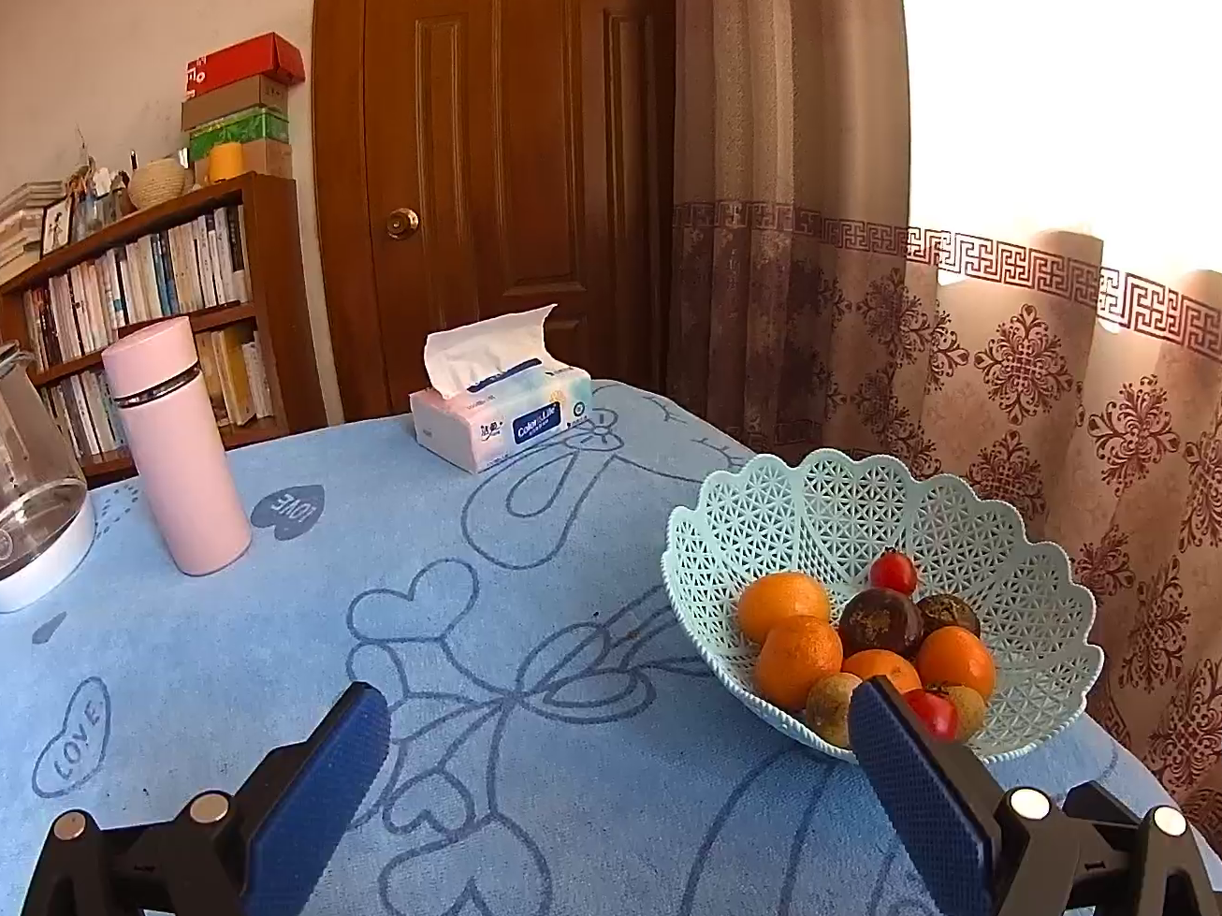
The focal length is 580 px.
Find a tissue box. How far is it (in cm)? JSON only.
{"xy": [503, 409], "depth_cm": 41.9}
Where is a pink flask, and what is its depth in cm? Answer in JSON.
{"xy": [176, 446], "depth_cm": 27.1}
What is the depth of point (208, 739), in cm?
20.5
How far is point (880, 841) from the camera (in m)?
0.175
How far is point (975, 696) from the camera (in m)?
0.193
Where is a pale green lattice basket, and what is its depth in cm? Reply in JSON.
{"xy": [868, 502], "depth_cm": 32.1}
